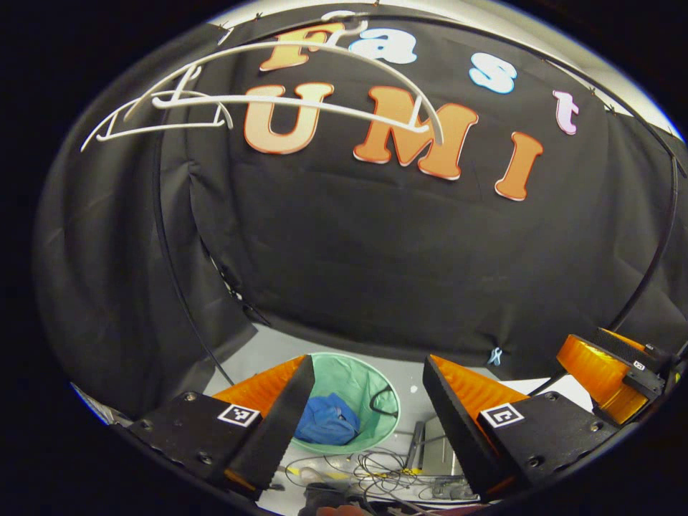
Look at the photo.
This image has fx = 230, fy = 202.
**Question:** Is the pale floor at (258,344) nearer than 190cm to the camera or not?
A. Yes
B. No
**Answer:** A.

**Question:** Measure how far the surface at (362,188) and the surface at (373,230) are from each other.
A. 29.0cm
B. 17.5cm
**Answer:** B.

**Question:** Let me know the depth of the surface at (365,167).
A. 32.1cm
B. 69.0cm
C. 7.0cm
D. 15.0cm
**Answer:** B.

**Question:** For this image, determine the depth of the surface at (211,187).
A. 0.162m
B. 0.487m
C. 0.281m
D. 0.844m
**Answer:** D.

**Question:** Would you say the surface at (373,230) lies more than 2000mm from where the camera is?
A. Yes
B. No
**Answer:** B.

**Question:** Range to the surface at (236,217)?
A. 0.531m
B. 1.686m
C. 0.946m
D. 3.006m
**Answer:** C.

